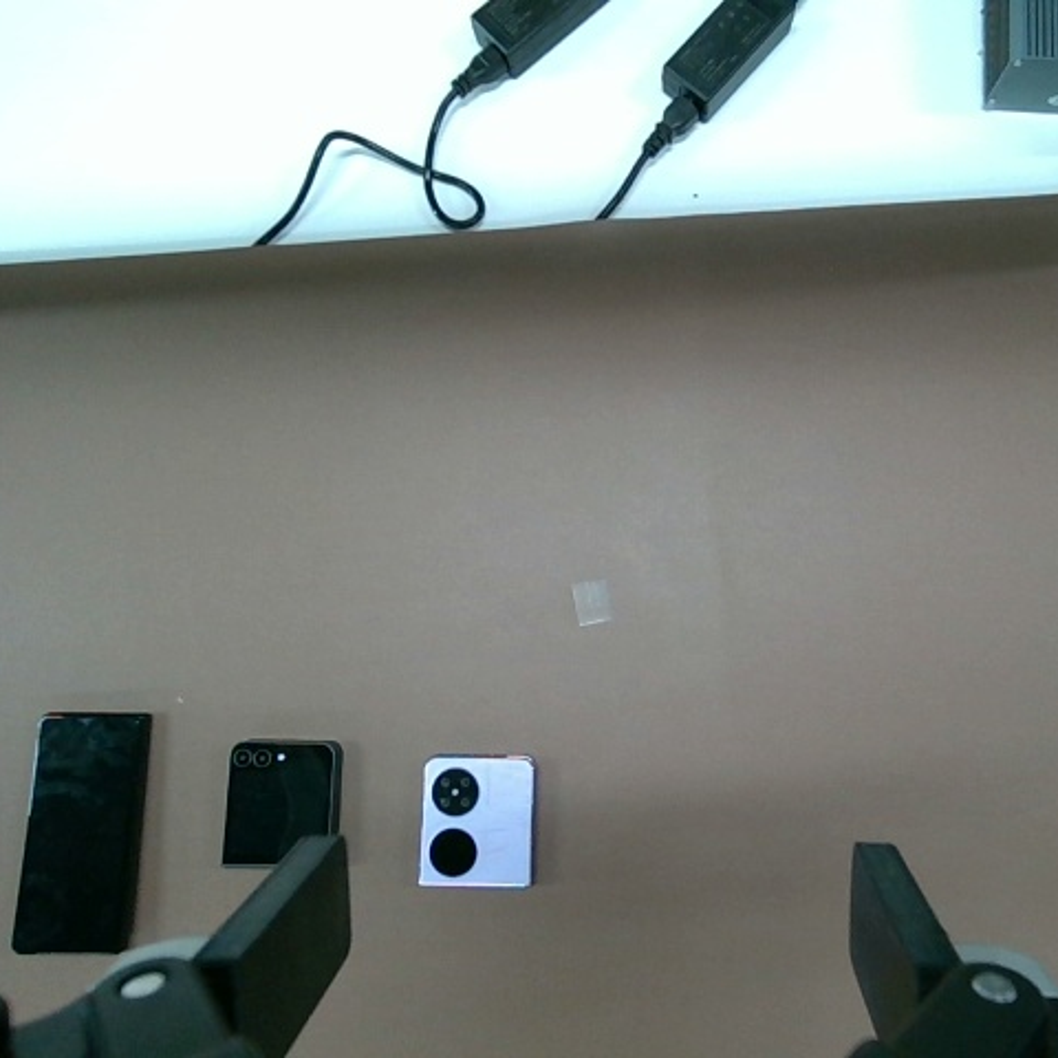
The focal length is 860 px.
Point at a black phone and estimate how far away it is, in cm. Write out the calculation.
Position in the image: (80, 876)
Opposite edges: (70, 952), (97, 713)
Size in pixels = sqrt((97 - 70)^2 + (952 - 713)^2) = 241 px
Physical size ≈ 15.7 cm
Distance = focal length * physical size / size in pixels = 860 * 15.7 / 241 = 56.0 cm
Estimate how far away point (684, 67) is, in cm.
63.9
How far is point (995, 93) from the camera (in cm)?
66.0
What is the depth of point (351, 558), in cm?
60.7
